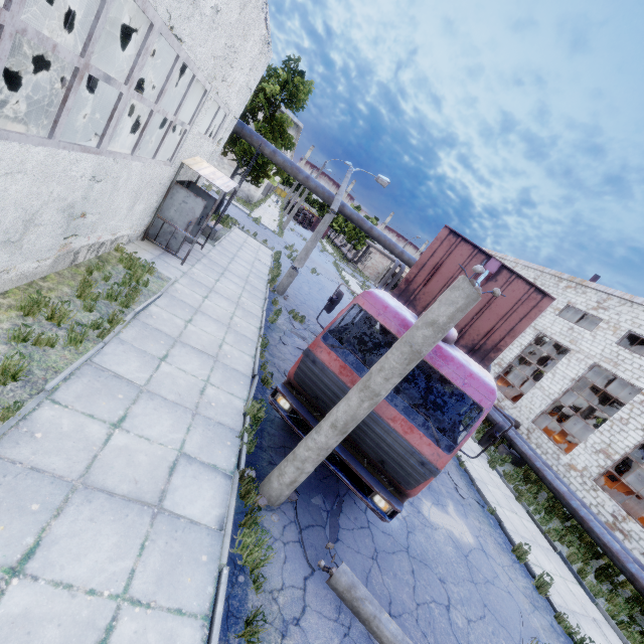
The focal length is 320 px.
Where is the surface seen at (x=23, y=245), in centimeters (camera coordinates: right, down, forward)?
(-498, -128, 538)

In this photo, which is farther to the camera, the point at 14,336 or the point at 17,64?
the point at 17,64

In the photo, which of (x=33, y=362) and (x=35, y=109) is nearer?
(x=33, y=362)

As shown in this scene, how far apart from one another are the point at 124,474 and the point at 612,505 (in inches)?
829

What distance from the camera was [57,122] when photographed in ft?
15.0

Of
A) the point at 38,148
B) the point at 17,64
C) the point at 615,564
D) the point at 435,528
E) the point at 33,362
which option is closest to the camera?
the point at 38,148

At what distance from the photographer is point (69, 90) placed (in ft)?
14.6

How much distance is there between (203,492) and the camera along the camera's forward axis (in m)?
4.81

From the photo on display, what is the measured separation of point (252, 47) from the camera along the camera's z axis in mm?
10156

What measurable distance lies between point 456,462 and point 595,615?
505cm

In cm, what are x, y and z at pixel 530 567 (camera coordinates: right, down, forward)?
(573, 673, 884)

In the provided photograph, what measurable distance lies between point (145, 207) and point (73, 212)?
12.1ft

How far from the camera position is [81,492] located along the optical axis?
3.87 meters

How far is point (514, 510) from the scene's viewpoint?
11.7 metres

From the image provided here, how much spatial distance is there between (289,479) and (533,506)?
1315 centimetres

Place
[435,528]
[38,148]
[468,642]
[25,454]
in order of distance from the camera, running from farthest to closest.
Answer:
[435,528] > [468,642] > [38,148] > [25,454]

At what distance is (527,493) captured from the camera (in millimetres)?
13430

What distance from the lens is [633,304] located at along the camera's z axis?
19250mm

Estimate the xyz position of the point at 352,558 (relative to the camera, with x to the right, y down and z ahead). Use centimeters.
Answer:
(53, 408, 554)

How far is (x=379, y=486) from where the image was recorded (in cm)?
529

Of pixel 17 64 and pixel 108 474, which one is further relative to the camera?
pixel 17 64

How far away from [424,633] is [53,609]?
207 inches

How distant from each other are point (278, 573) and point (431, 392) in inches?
157
